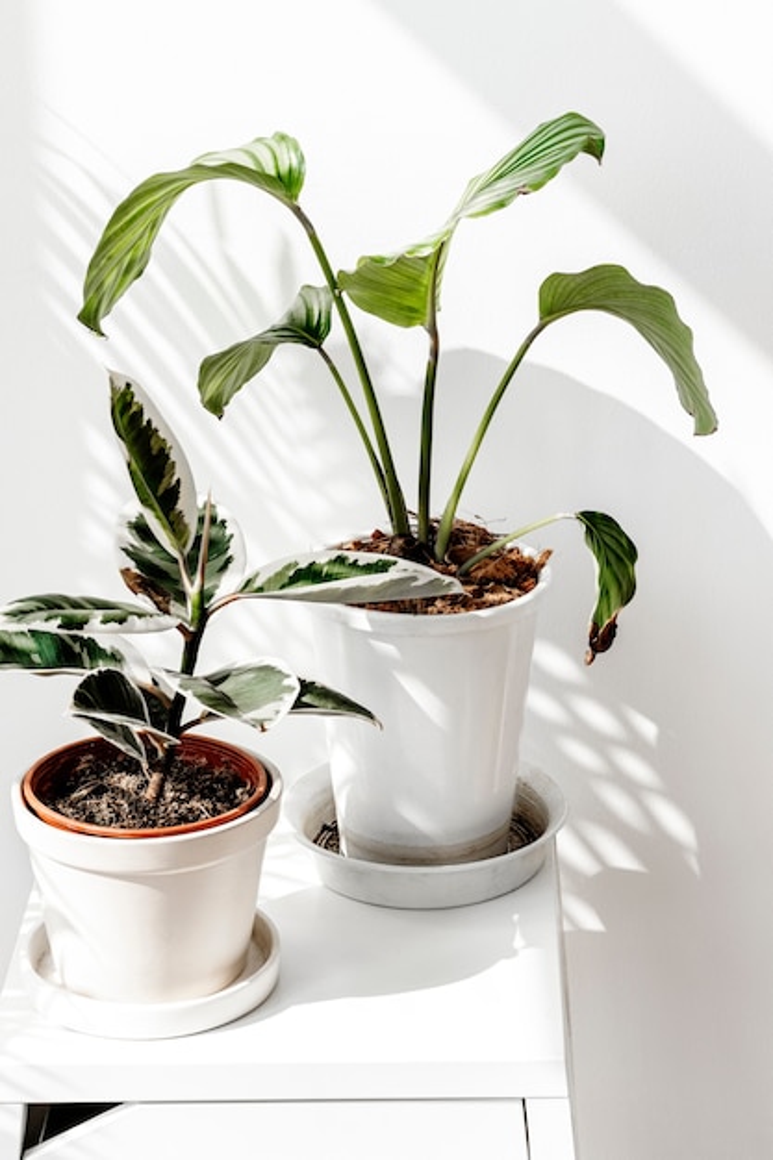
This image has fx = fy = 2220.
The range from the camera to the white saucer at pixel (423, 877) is 4 feet.
